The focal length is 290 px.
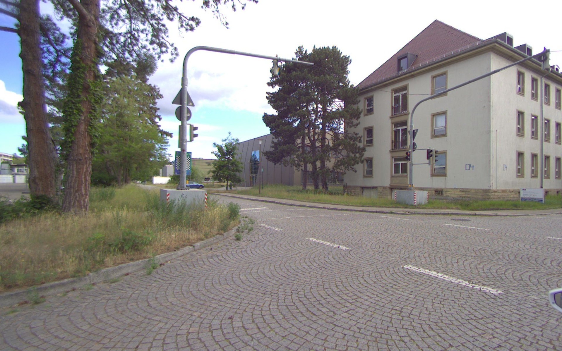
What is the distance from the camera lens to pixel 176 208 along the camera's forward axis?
8259 mm

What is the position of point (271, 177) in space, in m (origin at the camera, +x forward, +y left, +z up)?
(53.40, 2.18, 0.00)

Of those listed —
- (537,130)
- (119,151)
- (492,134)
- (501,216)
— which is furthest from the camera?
(119,151)

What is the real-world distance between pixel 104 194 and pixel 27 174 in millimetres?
3425

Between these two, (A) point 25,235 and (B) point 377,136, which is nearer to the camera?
(A) point 25,235

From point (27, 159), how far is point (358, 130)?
31.3 m

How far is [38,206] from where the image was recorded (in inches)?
349

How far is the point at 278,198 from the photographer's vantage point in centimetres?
2196

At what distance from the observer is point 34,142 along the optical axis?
868 cm

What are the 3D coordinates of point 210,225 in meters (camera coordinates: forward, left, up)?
(8.12, 2.06, -1.31)

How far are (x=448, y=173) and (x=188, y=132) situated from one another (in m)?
23.3

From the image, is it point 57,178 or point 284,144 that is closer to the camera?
point 57,178

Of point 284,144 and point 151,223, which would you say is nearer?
point 151,223

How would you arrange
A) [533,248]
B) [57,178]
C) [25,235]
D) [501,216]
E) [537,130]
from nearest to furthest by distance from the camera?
[25,235] < [533,248] < [57,178] < [501,216] < [537,130]

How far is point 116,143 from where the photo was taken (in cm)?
3596

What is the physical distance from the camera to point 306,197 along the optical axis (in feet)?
70.5

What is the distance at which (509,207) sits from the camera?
1759 cm

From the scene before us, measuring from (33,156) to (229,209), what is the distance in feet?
19.9

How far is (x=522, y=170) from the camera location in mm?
26193

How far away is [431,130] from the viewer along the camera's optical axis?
2700cm

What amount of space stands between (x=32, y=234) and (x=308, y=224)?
705 cm

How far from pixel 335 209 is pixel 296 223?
569cm

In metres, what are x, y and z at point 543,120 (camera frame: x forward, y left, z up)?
(29.00, -26.26, 5.52)
